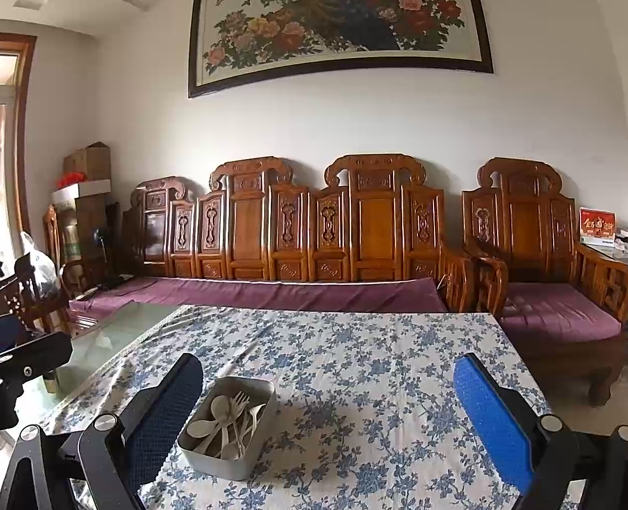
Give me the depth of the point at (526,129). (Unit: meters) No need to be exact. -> I'd say 1.31 meters.
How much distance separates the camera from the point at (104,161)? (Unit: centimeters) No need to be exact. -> Approximately 192 centimeters.
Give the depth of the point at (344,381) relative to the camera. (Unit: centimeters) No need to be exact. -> Around 62 centimeters.
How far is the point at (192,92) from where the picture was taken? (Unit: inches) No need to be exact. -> It's about 67 inches away.
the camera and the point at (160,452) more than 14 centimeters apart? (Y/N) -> N
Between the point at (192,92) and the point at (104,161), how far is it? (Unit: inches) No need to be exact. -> They're about 36 inches apart.
